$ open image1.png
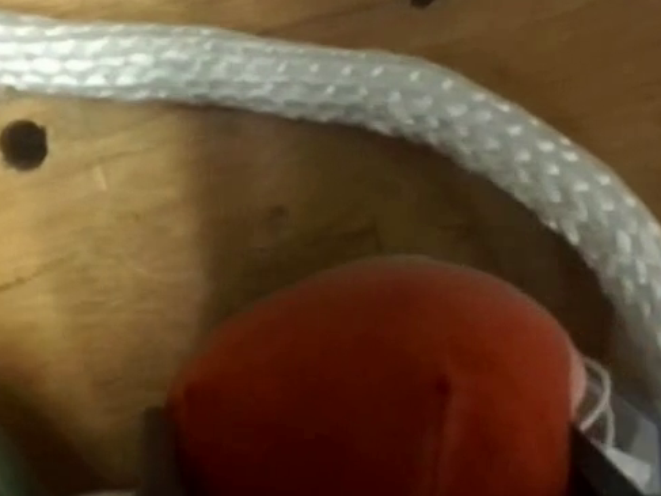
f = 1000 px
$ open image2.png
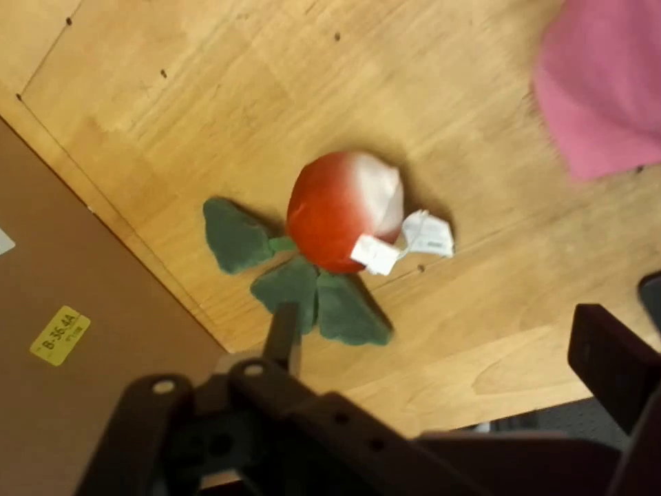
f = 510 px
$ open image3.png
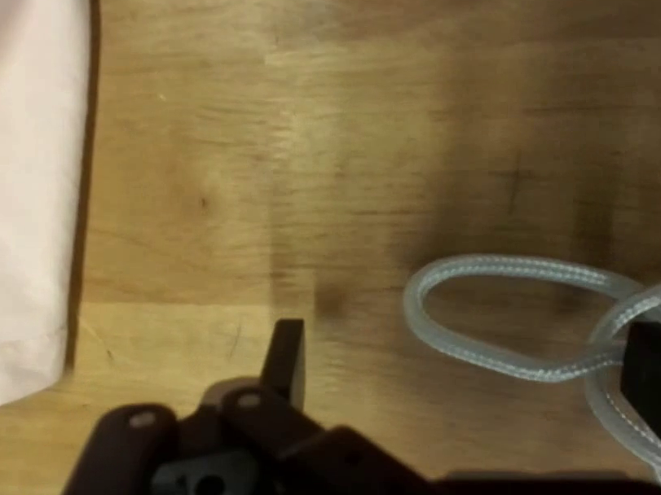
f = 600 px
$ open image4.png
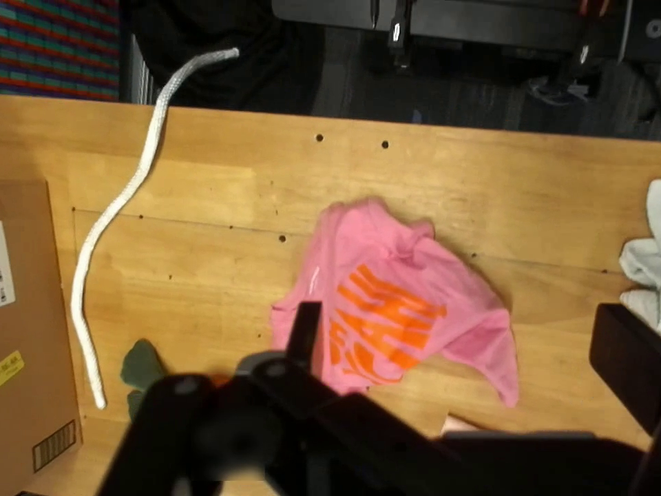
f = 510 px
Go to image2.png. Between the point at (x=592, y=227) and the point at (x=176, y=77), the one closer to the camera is the point at (x=592, y=227).
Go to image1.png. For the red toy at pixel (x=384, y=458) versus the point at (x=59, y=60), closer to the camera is the red toy at pixel (x=384, y=458).
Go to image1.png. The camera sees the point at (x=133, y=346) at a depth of 19 centimetres.
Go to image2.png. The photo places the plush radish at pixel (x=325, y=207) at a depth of 30 centimetres.
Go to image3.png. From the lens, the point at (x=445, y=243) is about 18 centimetres away.
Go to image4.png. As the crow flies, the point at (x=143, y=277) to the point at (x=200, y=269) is 9 centimetres.
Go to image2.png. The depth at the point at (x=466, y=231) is 35 centimetres.
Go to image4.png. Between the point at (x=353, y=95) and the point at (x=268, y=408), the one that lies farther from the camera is the point at (x=353, y=95).
